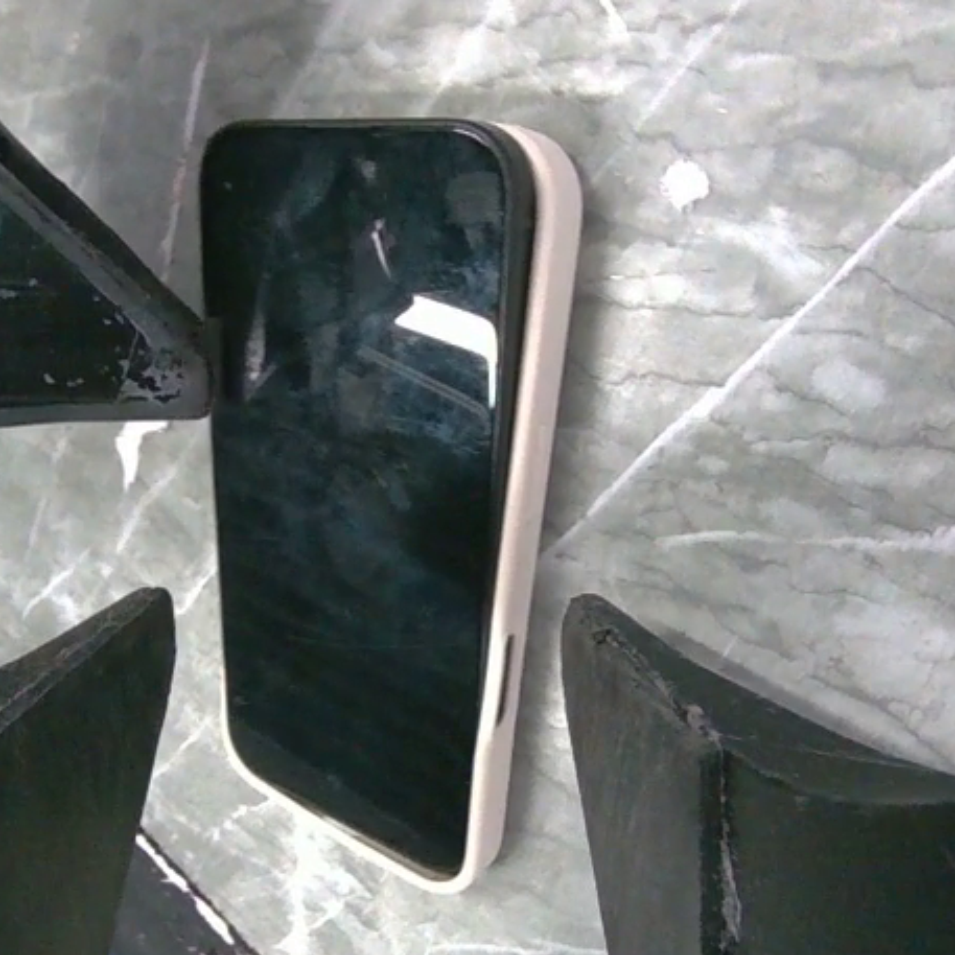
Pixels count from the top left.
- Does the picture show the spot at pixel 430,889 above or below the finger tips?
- The spot at pixel 430,889 appears below the finger tips in the picture.
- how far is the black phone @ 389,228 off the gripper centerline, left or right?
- Approximately 0.3 cm right.
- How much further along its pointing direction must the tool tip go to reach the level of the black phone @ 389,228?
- Roughly 5.1 cm ahead of the tips.
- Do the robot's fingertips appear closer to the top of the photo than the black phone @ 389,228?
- No.
